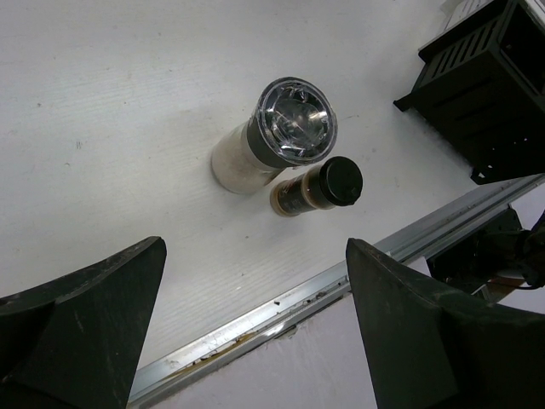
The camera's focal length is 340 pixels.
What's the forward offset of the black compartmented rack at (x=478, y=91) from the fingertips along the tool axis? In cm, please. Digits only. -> 25.6
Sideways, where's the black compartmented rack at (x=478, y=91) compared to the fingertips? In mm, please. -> right 242
